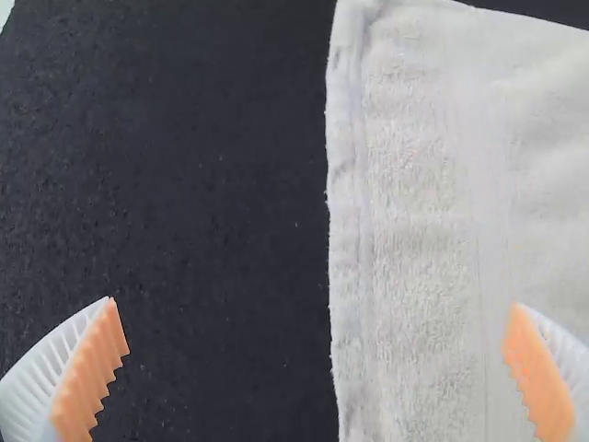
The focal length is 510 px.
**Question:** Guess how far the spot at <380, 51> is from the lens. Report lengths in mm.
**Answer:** around 264 mm

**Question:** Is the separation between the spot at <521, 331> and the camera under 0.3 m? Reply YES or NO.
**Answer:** YES

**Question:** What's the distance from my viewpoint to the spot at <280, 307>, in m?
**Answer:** around 0.212 m

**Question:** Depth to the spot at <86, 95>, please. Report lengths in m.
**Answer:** around 0.241 m

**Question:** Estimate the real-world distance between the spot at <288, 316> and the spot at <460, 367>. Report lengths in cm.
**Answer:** around 7.8 cm

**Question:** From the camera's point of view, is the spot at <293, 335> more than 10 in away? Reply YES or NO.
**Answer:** NO

